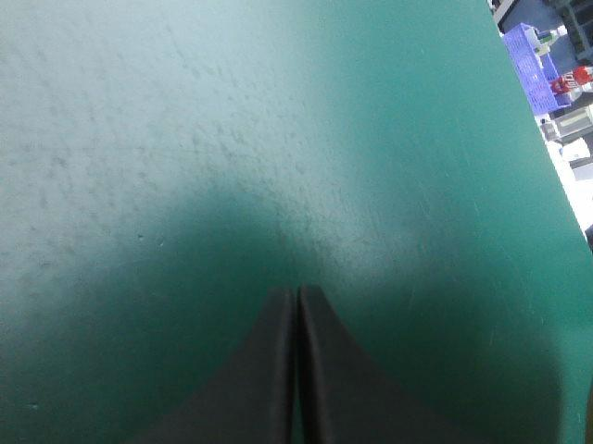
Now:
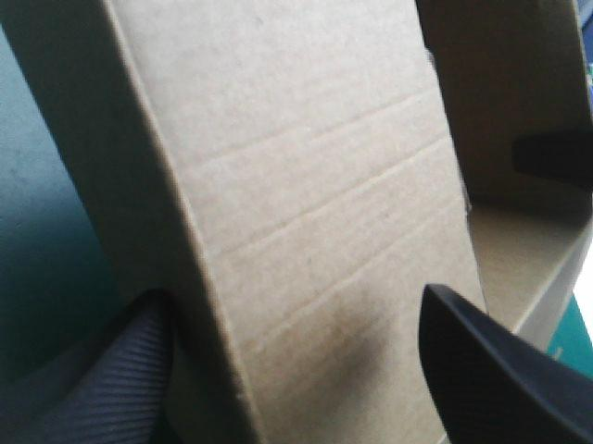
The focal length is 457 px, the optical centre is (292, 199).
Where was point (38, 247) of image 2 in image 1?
[187, 267]
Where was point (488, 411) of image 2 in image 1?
on the gripper
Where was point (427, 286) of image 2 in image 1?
on the gripper
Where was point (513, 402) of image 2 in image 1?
on the gripper
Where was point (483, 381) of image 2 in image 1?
on the gripper
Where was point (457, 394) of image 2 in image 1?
on the gripper
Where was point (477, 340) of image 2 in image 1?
on the gripper
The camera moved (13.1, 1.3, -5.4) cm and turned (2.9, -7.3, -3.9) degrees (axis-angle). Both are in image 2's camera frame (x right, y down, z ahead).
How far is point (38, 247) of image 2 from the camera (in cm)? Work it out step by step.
Match in image 1: (187, 267)
Lens distortion: small
Corrected for the turn = (187, 267) rotated by (-2.9, 7.3, 3.9) degrees = (241, 284)
Parallax in x = 241 - 38 = 203 px
Pixels from centre = 241 - 292 = -51 px
Depth = (focal length · move right - pixels from centre · move ahead) / parallax = (457 · 13.1 - (-51) · (-5.4)) / 203 = (5986.7 - 275.4) / 203 = 5711.3 / 203 = 28.1 cm
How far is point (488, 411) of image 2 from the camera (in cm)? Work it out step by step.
Match in image 1: it moves with the camera, so can't triangulate
Depth by eye ≈ 8.3 cm
